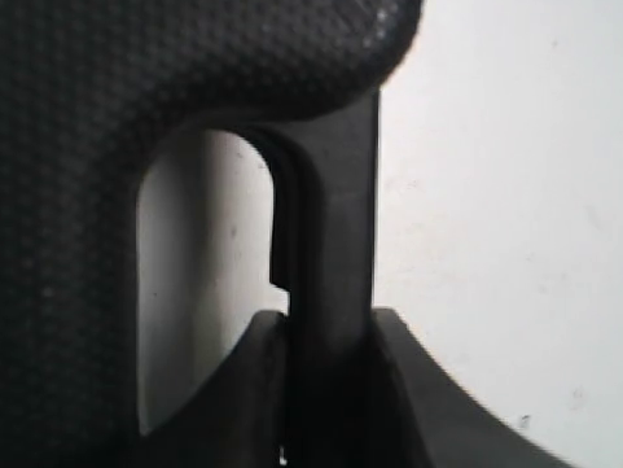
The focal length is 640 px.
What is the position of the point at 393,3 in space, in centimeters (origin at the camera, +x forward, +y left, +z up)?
(7.9, -1.0, 2.9)

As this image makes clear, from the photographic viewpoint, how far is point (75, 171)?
77mm

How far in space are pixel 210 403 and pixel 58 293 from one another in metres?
0.023

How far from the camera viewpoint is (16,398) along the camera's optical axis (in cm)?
8.1

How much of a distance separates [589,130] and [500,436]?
13.3 centimetres

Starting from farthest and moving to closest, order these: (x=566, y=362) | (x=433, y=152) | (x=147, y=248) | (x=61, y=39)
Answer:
(x=566, y=362) → (x=433, y=152) → (x=147, y=248) → (x=61, y=39)

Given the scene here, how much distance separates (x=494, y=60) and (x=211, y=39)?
0.367ft

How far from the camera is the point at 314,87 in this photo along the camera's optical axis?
0.081 metres

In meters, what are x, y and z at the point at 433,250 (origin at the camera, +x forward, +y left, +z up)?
(0.170, -0.033, -0.004)

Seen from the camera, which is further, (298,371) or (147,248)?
(147,248)

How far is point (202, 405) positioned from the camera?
83 millimetres

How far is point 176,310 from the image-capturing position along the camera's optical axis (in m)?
0.147

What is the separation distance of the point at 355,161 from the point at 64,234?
4.6 cm

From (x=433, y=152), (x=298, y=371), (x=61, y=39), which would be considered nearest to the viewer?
(x=61, y=39)

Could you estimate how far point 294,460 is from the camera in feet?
0.366

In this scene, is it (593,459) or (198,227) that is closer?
(198,227)

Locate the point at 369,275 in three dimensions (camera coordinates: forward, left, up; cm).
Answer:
(10.8, -1.0, -0.7)

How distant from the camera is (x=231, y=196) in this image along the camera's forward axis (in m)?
0.146

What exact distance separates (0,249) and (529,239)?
0.143 m

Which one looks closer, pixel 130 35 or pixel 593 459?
pixel 130 35

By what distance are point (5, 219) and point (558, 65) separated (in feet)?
0.495

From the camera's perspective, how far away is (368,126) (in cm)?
10.2

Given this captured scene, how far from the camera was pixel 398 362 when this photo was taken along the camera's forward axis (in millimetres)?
96
